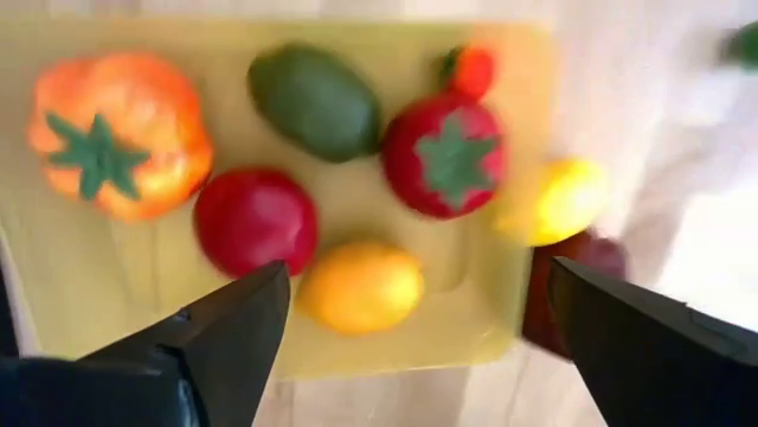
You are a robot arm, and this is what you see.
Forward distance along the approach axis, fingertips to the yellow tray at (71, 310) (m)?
about 0.091m

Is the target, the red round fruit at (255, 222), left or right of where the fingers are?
left

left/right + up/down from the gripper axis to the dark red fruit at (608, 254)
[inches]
5.3in to the right / 2.1in down

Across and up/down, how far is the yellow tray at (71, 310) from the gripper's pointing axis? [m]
0.188m to the left / 0.074m down

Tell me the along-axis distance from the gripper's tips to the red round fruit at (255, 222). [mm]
about 83mm

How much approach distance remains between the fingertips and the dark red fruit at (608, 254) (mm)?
about 124mm

